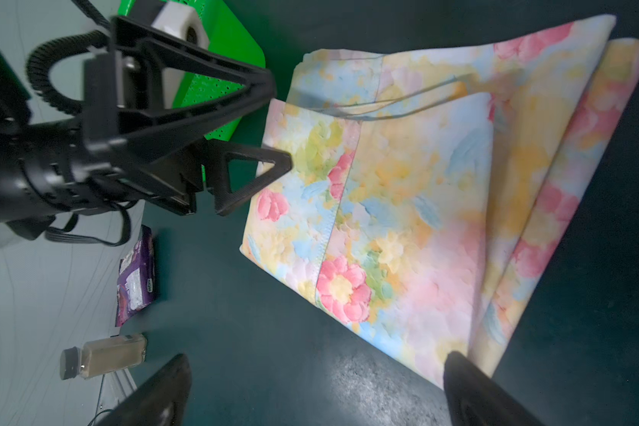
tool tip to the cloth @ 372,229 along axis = 10.3 centimeters
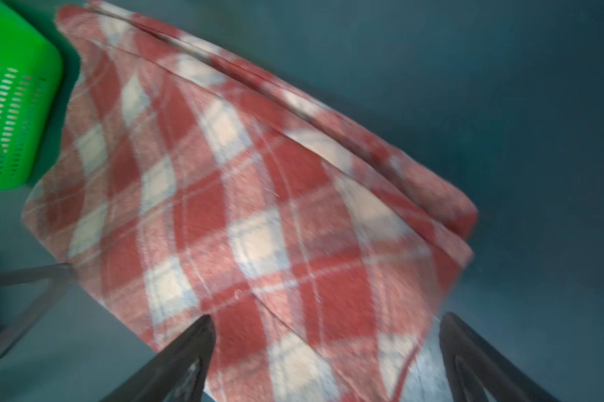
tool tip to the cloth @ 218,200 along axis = 9.8 centimeters
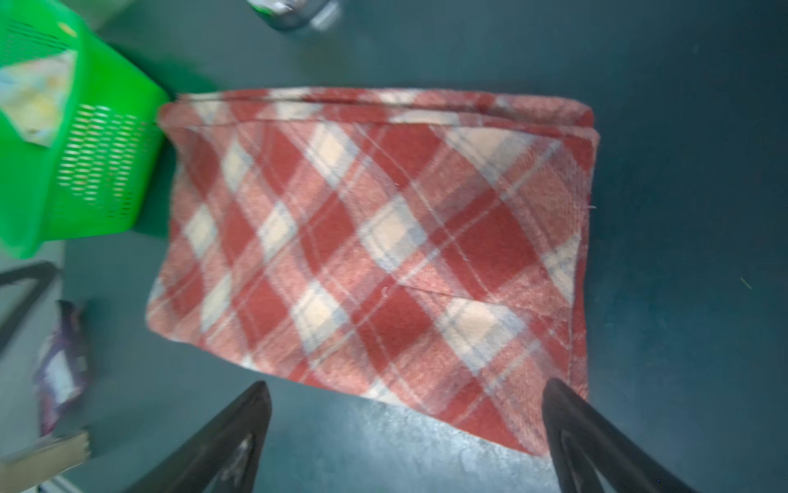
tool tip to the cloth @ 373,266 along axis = 11.8 centimeters
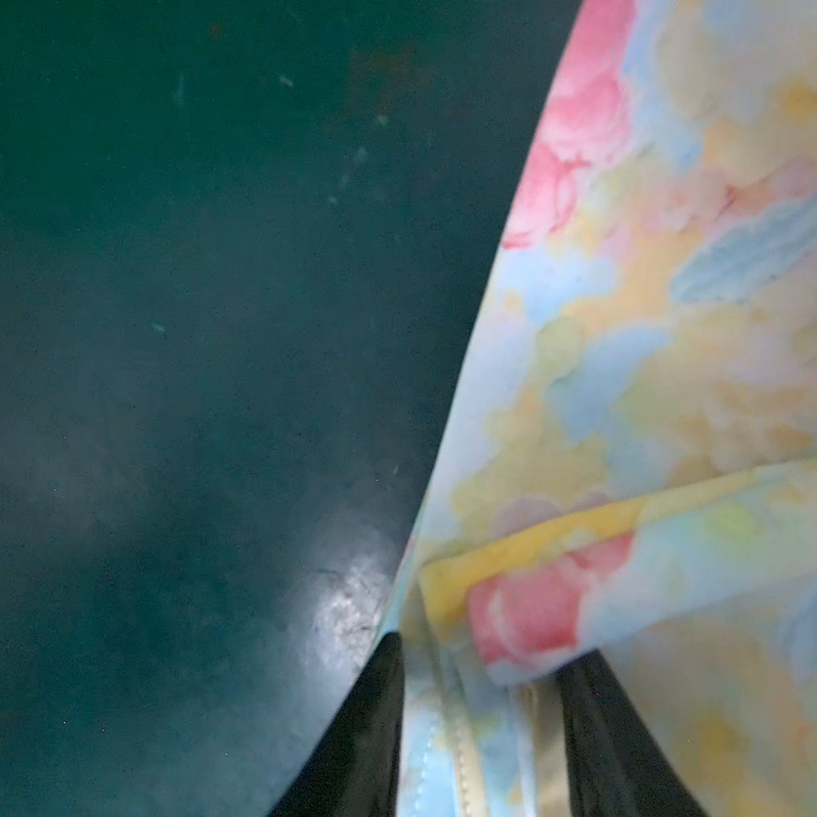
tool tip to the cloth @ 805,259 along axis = 3.2 centimeters
